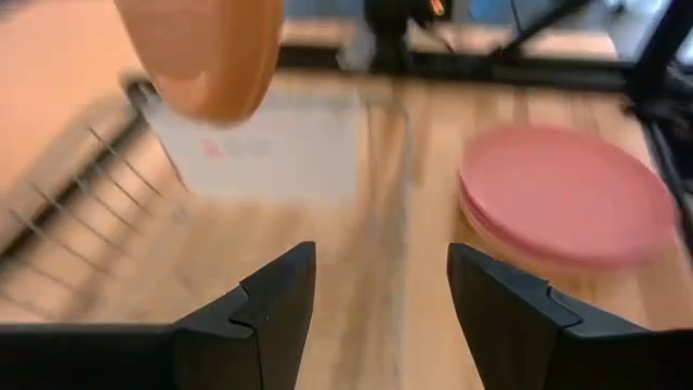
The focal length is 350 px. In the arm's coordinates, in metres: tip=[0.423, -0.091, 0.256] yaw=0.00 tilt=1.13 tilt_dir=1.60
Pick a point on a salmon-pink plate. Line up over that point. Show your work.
Salmon-pink plate: at (571, 199)
Spot straight below the gripper: below the image
Gap right in the image ≈ 0.206 m
Gap up in the image ≈ 0.186 m
Image right, in the arm's axes = (cos(yaw), sin(yaw)) = (cos(0.00), sin(0.00)) = (1.000, 0.000)
Image up, in the arm's axes = (-sin(yaw), cos(yaw)) = (0.000, 1.000)
Move = gap right × image right + gap up × image up = 0.206 × (1.000, 0.000) + 0.186 × (0.000, 1.000) = (0.206, 0.186) m
New position = tip + move = (0.423, -0.091) + (0.206, 0.186) = (0.629, 0.095) m
Distance to move = √(0.206² + 0.186²) = 0.278 m
Already lined up (within 0.02 m)? 0.278 ≥ 0.02, so no
